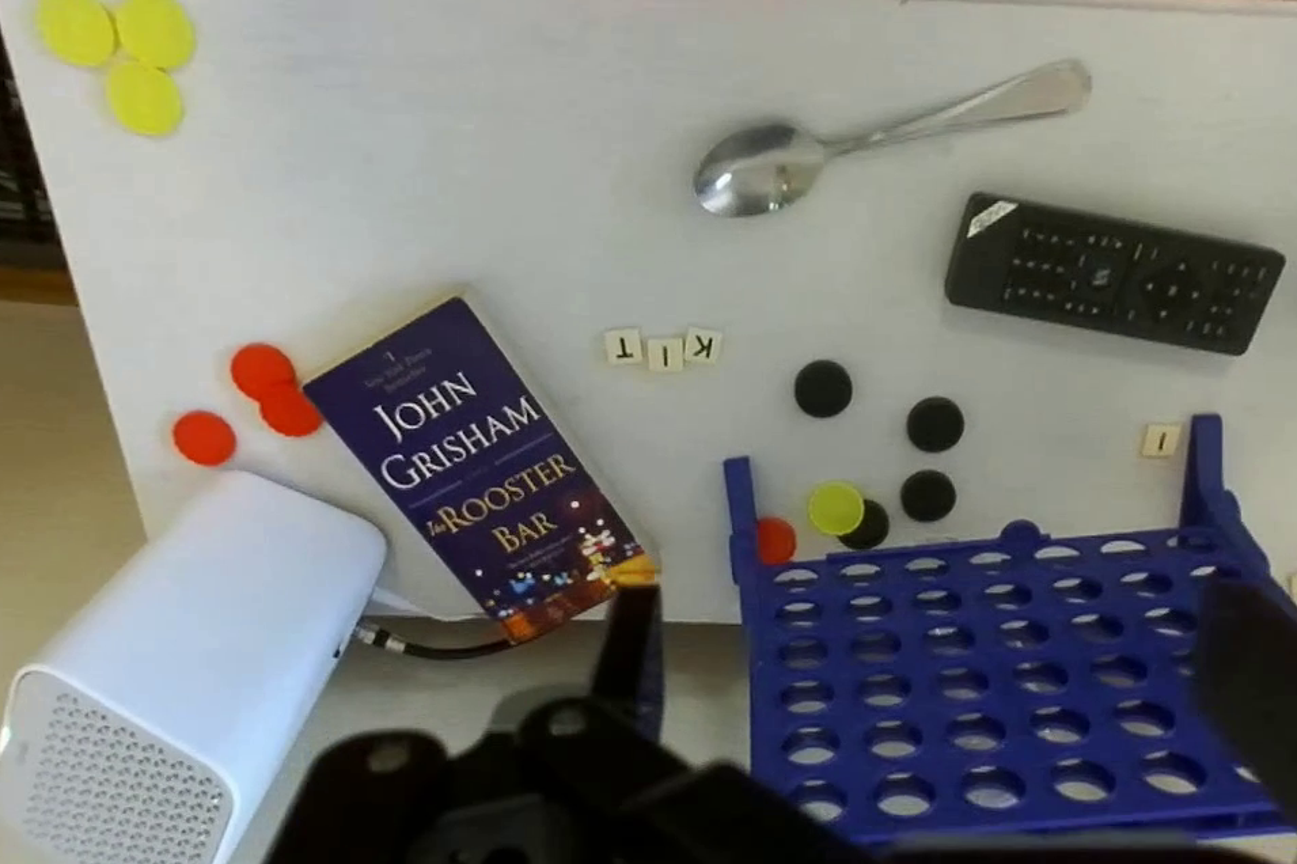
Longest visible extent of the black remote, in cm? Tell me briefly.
Around 16.2 cm long.
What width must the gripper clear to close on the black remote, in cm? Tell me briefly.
Just about 5.3 cm.
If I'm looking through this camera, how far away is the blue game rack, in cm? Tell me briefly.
43.0 cm.
